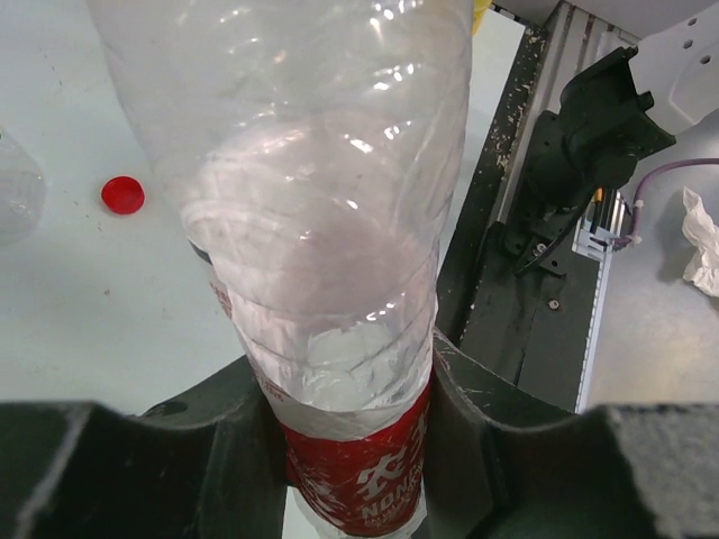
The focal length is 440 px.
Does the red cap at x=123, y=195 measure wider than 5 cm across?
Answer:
No.
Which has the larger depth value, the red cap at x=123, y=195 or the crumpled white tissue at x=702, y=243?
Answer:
crumpled white tissue
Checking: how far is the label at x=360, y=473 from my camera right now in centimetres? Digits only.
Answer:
9.6
